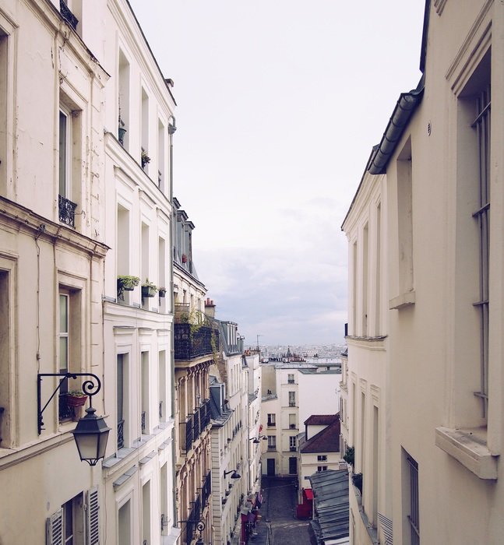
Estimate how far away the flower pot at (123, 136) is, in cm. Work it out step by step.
Edges: (124, 128), (120, 144)
True span ≈ 30.8 cm
Span in pixels = sqrt((124 - 120)^2 + (144 - 128)^2) = 16 px
Focal length ≈ 640 px
Depth = focal length * true span / span in pixels = 640 * 30.8 / 16 = 1232.0 cm
